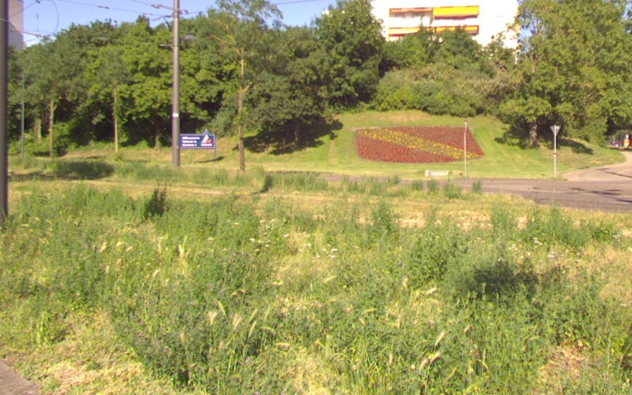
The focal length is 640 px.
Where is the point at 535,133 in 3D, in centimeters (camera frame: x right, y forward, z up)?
(1635, 4623, 452)

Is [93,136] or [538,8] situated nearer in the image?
[538,8]

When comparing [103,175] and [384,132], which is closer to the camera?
[103,175]

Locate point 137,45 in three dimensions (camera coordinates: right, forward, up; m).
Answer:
(-14.91, 55.31, 12.49)

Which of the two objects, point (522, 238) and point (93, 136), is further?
point (93, 136)

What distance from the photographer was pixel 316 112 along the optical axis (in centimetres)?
4694

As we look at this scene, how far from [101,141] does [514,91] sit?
4272 centimetres

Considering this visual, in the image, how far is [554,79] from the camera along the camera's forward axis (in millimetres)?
42063

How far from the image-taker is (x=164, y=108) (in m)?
52.9

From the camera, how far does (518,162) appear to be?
4333 centimetres

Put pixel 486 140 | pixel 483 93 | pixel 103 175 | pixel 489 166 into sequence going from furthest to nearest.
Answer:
1. pixel 483 93
2. pixel 486 140
3. pixel 489 166
4. pixel 103 175

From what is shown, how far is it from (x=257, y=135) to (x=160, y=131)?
48.9 ft

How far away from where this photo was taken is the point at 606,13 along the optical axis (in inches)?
2655

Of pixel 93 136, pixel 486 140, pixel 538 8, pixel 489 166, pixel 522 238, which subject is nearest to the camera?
pixel 522 238

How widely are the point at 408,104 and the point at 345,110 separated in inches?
211

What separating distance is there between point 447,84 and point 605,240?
148 feet

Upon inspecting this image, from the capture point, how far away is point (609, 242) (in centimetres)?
902

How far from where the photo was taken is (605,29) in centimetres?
6840

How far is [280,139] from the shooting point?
169 ft

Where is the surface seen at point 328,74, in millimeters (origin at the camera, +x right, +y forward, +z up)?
(1056, 51777, 9699)

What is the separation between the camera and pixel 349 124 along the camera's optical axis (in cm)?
5215

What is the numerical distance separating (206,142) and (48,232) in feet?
131

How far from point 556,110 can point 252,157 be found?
22334mm
